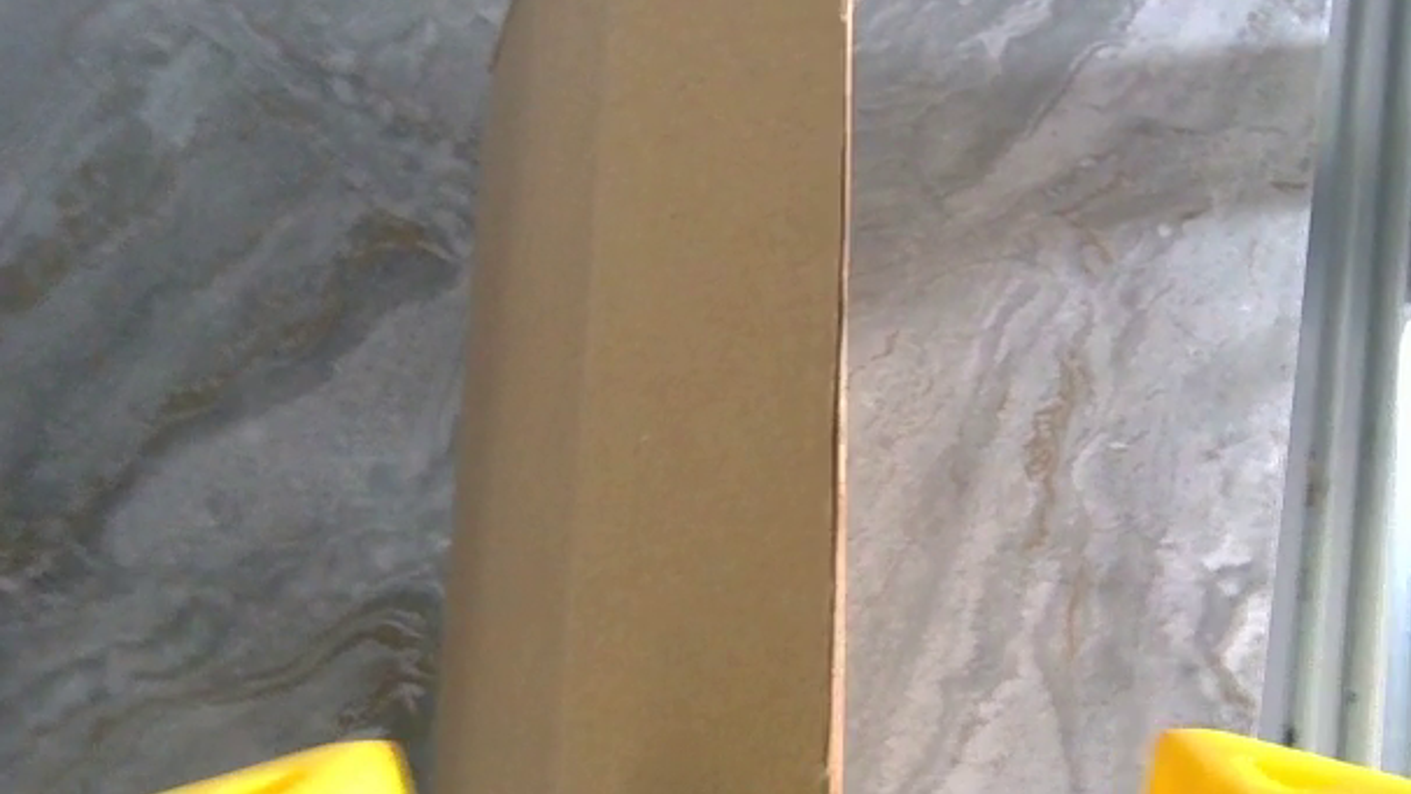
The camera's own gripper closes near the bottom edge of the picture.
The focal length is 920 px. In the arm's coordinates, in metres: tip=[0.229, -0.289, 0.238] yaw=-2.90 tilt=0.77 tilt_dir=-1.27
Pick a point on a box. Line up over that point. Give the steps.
Box: at (653, 466)
Going straight down, the gripper lands at: (780, 782)
Offset right in the image ≈ -0.020 m
Offset up in the image ≈ 0.045 m
Image right, in the arm's axes = (cos(yaw), sin(yaw)) = (cos(-2.90), sin(-2.90)) = (-0.971, -0.239)
Image up, in the arm's axes = (-sin(yaw), cos(yaw)) = (0.239, -0.971)
Move = offset right × image right + offset up × image up = -0.020 × (-0.971, -0.239) + 0.045 × (0.239, -0.971) = (0.030, -0.039) m
Goal = tip + move = (0.229, -0.289) + (0.030, -0.039) = (0.259, -0.328) m
Length of the move = √(0.030² + (-0.039)²) = 0.049 m
Lined up before the move (within 0.02 m)? 0.049 ≥ 0.02, so no
